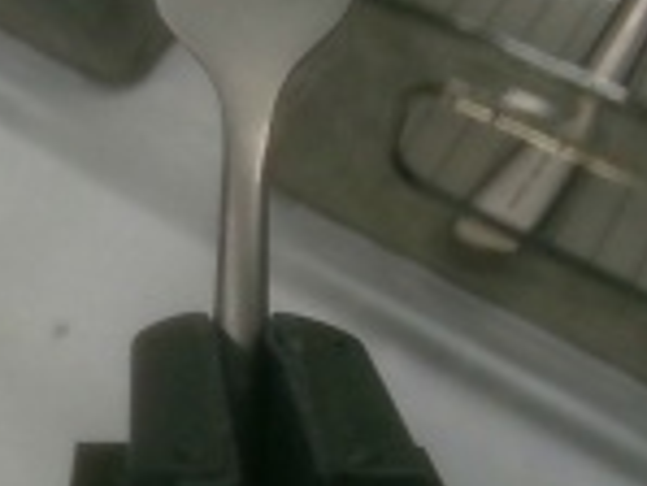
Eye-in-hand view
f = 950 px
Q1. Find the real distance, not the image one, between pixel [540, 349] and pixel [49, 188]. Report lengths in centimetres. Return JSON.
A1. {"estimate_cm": 12.3}

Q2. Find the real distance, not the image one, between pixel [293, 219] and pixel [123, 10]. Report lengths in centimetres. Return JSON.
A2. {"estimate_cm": 6.4}

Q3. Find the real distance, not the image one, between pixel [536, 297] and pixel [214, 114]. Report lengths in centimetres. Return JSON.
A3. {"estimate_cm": 9.2}

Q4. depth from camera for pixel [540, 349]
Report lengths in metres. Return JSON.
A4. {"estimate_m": 0.223}

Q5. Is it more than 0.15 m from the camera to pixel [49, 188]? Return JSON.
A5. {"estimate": true}

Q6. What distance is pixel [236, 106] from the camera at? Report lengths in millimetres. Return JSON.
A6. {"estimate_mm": 91}

